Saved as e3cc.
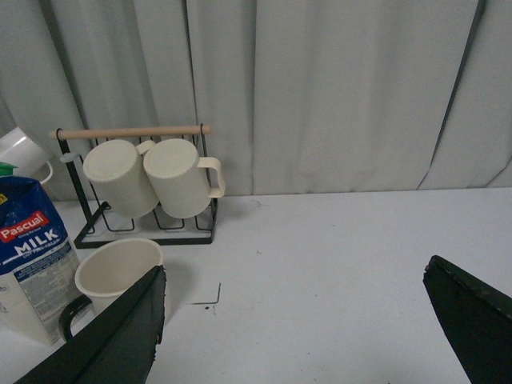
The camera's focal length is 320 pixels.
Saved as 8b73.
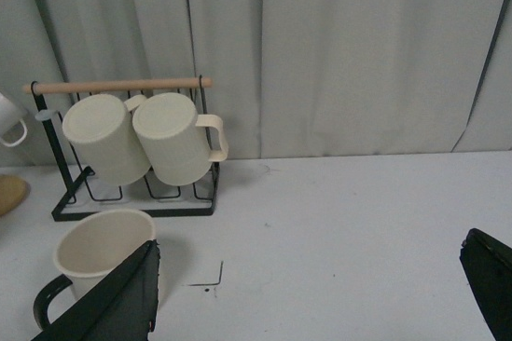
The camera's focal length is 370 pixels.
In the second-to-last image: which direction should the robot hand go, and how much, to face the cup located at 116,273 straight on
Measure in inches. left 7.4; down 8.6
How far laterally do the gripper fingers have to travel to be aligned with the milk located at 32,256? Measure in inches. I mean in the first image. left 9.4
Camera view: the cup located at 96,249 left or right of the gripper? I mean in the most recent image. left
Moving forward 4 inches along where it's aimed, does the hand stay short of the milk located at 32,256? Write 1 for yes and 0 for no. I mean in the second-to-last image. 1
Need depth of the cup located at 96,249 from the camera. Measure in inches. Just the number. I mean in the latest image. 15.7
